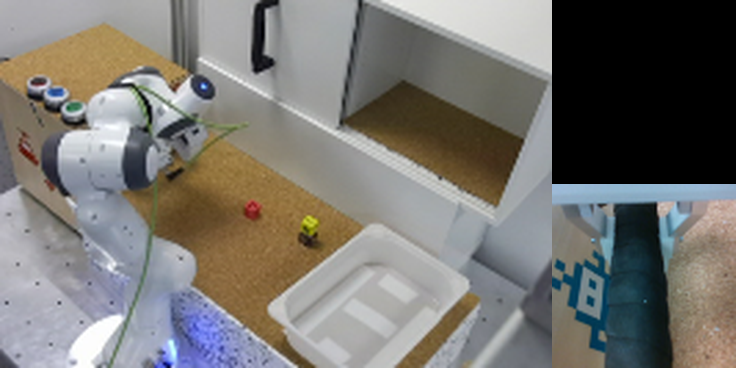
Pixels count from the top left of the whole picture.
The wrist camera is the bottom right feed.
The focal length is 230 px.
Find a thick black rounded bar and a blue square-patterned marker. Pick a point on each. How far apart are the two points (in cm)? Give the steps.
Thick black rounded bar: pixel (638, 294), depth ≈ 11.7 cm
Blue square-patterned marker: pixel (586, 294), depth ≈ 19.6 cm
Offset across the image ≈ 4.8 cm
Depth offset = 19.6 − 11.7 = 7.9 cm
Distance = √(offset across the image² + depth offset²) = √(4.8² + 7.9²) = 9.2 cm
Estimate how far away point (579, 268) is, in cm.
19.5
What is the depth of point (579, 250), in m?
0.200
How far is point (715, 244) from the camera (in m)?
0.286
